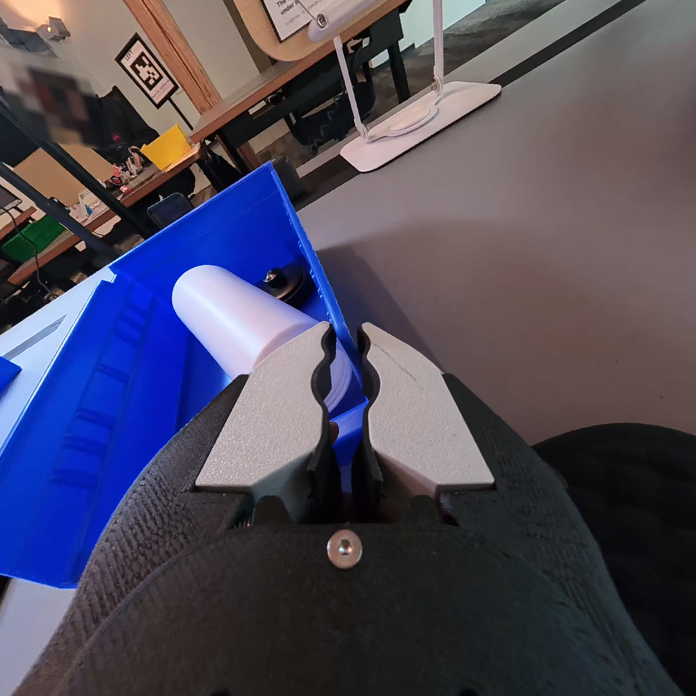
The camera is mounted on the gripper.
| farther from lens, the grey table at [527, 263] or the dark sleeve at [632, 527] | grey table |
| greater camera distance (the tilted blue bin at [113, 376], the white bottle at [233, 320]) | tilted blue bin |
| the surface at [163, 37] compared to the black round lid at [282, 284], nearer | black round lid at [282, 284] |
| the surface at [603, 278] distance from lens (inches) | 7 |
